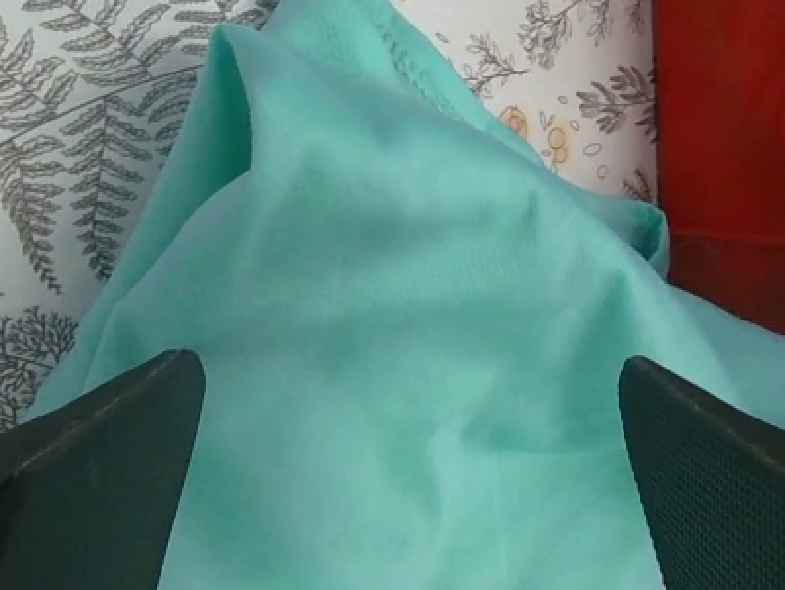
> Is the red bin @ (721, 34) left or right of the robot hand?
For the red bin @ (721, 34), it's right.
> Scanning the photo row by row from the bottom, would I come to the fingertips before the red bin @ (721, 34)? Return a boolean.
True.
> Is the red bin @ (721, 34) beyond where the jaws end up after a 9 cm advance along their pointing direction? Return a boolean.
true
